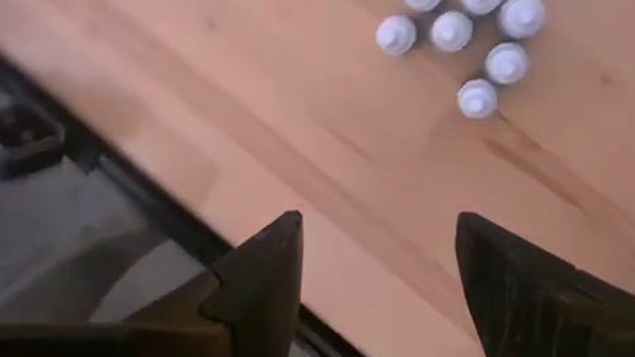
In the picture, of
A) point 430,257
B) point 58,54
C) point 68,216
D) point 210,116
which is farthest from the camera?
point 68,216

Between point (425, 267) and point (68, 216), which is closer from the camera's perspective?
point (425, 267)

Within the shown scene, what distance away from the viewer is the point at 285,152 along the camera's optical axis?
0.28 metres

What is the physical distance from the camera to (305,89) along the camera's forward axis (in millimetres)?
256

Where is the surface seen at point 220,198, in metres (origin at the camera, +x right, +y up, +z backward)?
(-0.066, -0.014, -0.307)

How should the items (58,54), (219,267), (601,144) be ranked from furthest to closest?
(58,54) > (601,144) > (219,267)

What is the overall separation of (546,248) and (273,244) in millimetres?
48

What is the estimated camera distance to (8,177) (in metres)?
0.30

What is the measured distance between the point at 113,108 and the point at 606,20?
304 mm

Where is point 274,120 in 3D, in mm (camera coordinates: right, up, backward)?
(-26, 36, -271)

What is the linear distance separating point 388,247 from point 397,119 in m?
0.08

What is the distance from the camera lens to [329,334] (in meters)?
0.31

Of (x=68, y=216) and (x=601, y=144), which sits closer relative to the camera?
(x=601, y=144)

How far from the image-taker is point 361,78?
0.794 feet

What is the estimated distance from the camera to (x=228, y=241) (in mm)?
318

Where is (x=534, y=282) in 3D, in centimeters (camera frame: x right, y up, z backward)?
(3.5, -1.7, -6.9)

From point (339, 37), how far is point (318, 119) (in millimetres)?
49

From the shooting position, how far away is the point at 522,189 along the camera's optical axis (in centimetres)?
23.1

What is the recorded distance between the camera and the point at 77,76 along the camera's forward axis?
0.32 meters

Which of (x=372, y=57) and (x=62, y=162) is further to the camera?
(x=62, y=162)

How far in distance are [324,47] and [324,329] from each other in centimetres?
19.3

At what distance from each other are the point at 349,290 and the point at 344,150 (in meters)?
0.10

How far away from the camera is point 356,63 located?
240 millimetres
